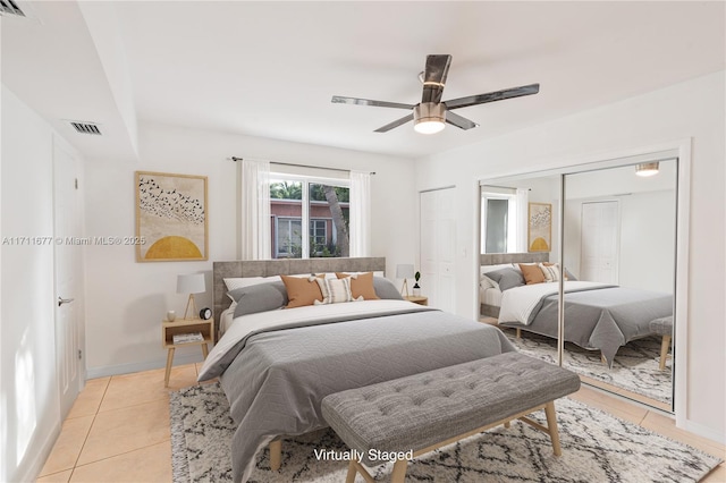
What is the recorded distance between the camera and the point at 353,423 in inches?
66.2

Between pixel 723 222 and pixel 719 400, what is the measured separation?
4.04 ft

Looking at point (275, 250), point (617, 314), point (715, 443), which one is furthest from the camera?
point (275, 250)

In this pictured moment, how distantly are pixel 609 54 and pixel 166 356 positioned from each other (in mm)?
4619

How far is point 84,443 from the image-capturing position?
2383 mm

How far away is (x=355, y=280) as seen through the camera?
3910 millimetres

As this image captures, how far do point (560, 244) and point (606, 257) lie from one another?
40 cm

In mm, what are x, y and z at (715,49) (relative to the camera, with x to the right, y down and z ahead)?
(2171, -1185, 2195)

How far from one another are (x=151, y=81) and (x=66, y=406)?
2.58 meters

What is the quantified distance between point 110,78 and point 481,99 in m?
2.09

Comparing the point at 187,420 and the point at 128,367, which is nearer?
the point at 187,420

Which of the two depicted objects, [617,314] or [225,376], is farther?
[617,314]

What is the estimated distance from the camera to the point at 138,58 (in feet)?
7.66

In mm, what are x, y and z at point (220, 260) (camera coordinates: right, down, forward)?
(-1607, 211, 4020)

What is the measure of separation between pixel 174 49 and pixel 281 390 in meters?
2.18

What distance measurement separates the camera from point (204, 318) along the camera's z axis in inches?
140

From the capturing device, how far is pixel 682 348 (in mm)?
2639

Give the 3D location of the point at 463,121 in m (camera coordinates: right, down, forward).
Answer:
(0.75, -0.89, 2.65)

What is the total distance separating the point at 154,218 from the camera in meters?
3.68

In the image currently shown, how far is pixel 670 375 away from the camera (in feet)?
8.96

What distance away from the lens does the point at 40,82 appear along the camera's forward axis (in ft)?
5.72

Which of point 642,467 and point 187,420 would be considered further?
point 187,420

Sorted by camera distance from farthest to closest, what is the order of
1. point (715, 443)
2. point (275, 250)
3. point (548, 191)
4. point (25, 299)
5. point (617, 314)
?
point (275, 250) > point (548, 191) > point (617, 314) > point (715, 443) > point (25, 299)
